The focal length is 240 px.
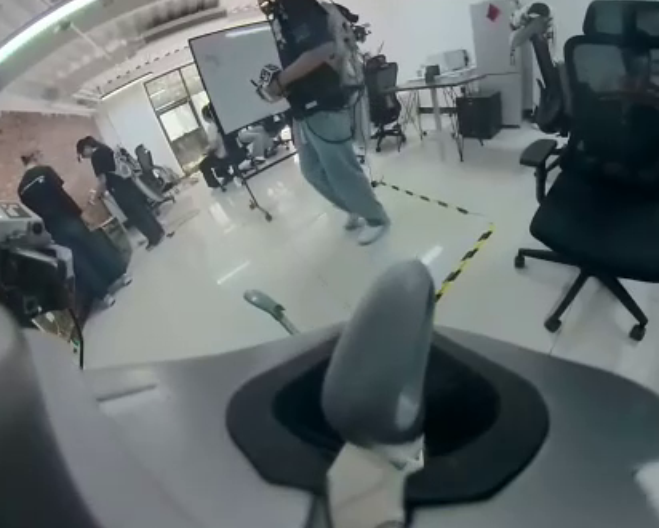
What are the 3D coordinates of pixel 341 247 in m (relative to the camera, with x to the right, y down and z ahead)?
(0.078, -0.111, 1.649)

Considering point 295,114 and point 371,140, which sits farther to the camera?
point 371,140

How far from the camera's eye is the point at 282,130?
14.876 feet

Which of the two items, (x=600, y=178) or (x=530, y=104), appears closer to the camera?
(x=600, y=178)

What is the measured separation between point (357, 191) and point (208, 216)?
2.50 meters

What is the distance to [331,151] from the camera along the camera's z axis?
1153mm

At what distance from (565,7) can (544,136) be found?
1.52 metres

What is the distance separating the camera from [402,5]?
2.37m

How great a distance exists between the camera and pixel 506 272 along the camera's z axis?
99.1 cm

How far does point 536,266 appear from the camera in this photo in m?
0.92

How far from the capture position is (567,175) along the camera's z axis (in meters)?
0.63

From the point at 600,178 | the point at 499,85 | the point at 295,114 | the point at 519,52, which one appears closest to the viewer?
the point at 600,178

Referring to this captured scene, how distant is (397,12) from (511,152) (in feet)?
10.78

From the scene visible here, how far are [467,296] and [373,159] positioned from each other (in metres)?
2.14

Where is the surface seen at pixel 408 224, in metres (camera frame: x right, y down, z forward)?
(0.526, -0.254, 1.546)

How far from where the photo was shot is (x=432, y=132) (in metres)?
2.71

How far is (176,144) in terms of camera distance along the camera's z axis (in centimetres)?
529.1
